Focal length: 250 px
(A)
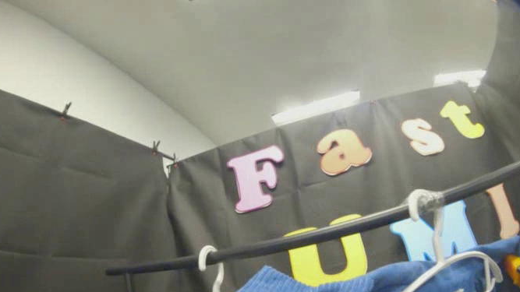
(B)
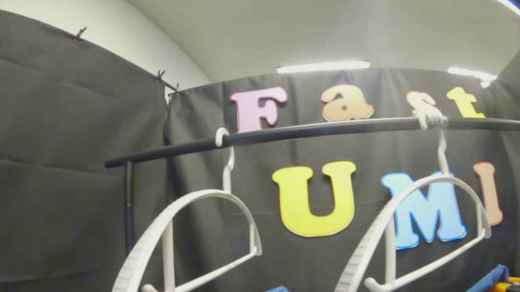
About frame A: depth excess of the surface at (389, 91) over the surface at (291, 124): 1.70 m
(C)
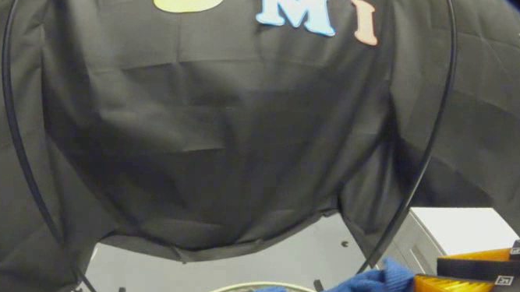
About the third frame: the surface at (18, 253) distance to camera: 0.50 m
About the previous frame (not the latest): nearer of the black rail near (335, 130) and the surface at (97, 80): the black rail near (335, 130)
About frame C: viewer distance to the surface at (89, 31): 0.67 m
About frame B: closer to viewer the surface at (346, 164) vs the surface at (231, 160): the surface at (231, 160)
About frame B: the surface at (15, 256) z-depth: 0.37 m
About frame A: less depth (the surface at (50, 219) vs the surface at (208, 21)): the surface at (50, 219)
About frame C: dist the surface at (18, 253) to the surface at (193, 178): 0.80 m
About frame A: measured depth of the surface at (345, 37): 2.20 m
